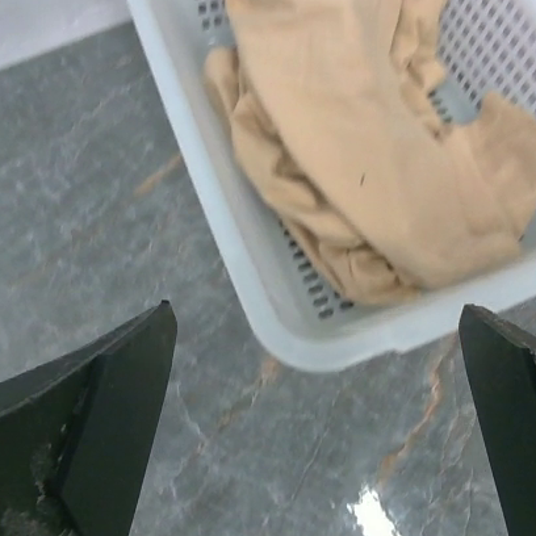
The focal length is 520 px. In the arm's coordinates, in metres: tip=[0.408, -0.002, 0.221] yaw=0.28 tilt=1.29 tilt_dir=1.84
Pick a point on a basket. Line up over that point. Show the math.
Basket: pixel (506, 41)
Spot straight below the gripper: (306, 408)
Gap right in the picture ≈ 0.145 m
Gap up in the picture ≈ 0.250 m
Picture right, in the arm's axes = (cos(yaw), sin(yaw)) = (cos(0.28), sin(0.28)) = (0.961, 0.276)
Picture up, in the arm's axes = (-sin(yaw), cos(yaw)) = (-0.276, 0.961)
Move = gap right × picture right + gap up × picture up = 0.145 × (0.961, 0.276) + 0.250 × (-0.276, 0.961) = (0.070, 0.280) m
Target = tip + move = (0.408, -0.002) + (0.070, 0.280) = (0.478, 0.278) m
Length of the move = √(0.070² + 0.280²) = 0.289 m
Lined up before the move (within 0.02 m)? 0.289 ≥ 0.02, so no
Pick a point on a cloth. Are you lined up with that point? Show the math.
Cloth: pixel (401, 202)
Spot straight below the gripper: (306, 408)
Gap right in the picture ≈ 0.056 m
Gap up in the picture ≈ 0.112 m
Picture right, in the arm's axes = (cos(yaw), sin(yaw)) = (cos(0.28), sin(0.28)) = (0.961, 0.276)
Picture up, in the arm's axes = (-sin(yaw), cos(yaw)) = (-0.276, 0.961)
Move = gap right × picture right + gap up × picture up = 0.056 × (0.961, 0.276) + 0.112 × (-0.276, 0.961) = (0.023, 0.123) m
Target = tip + move = (0.408, -0.002) + (0.023, 0.123) = (0.431, 0.121) m
Length of the move = √(0.023² + 0.123²) = 0.125 m
Lined up (within 0.02 m)? 0.125 ≥ 0.02, so no
